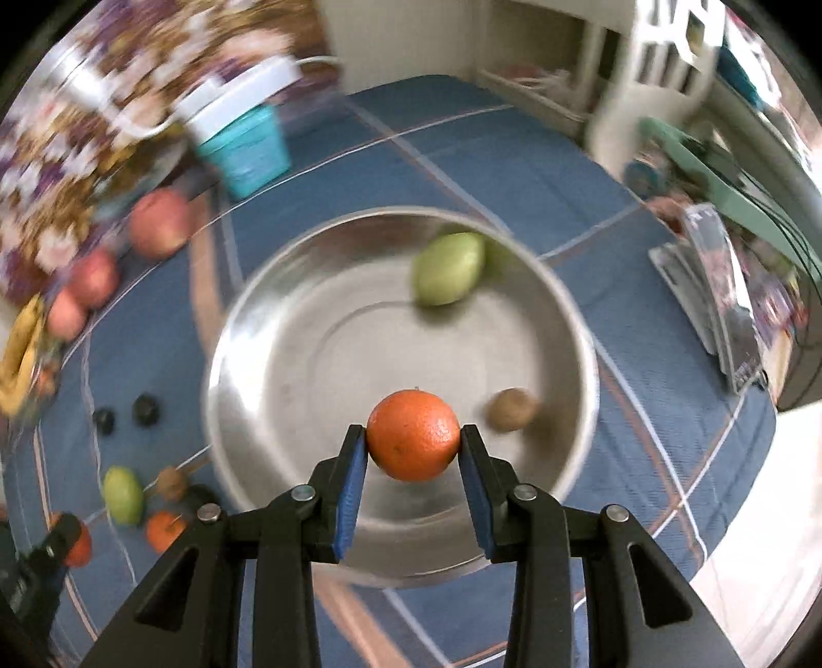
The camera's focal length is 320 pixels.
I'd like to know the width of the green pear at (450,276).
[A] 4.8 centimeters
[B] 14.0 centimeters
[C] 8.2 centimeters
A
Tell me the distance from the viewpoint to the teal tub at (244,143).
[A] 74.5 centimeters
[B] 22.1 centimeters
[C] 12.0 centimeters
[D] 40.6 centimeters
B
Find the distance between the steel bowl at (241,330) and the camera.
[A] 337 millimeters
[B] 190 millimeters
B
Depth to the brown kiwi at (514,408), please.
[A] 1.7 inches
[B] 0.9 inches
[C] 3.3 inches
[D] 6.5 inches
D
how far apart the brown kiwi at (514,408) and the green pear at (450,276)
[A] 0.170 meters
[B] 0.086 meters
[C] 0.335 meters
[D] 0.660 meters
B
